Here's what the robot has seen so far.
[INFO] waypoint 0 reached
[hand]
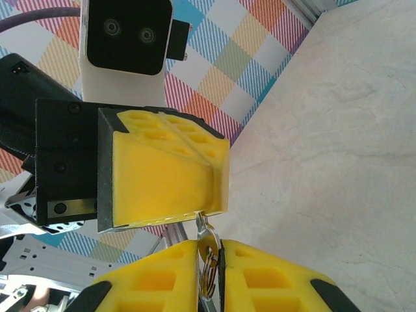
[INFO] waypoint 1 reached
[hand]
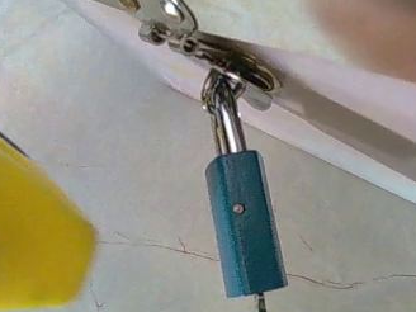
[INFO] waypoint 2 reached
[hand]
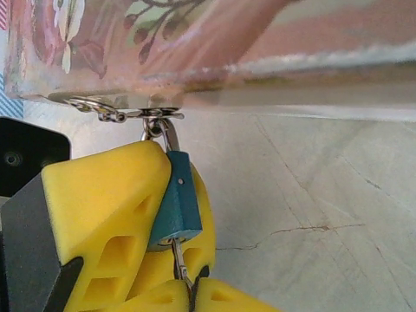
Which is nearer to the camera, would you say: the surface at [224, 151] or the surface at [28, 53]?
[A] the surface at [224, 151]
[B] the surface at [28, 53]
B

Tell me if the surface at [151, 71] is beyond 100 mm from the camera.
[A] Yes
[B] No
B

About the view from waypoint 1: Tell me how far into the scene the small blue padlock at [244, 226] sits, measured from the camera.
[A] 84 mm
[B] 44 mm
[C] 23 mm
A

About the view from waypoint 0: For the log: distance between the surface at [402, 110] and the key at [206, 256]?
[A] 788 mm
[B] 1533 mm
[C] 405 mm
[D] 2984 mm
C

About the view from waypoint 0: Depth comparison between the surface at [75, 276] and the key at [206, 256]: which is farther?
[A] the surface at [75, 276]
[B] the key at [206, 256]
A

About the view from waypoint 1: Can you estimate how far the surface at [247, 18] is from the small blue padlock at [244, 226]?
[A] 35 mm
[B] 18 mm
A

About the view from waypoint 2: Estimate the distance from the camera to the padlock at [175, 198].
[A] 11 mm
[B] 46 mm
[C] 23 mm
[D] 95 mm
D

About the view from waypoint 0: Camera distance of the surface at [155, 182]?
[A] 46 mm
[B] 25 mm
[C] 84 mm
C

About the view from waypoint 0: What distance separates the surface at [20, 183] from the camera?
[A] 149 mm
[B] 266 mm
B

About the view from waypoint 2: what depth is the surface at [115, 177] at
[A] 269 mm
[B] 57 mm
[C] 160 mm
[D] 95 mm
D

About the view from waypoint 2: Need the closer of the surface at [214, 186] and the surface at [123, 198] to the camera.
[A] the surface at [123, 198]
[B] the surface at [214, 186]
A

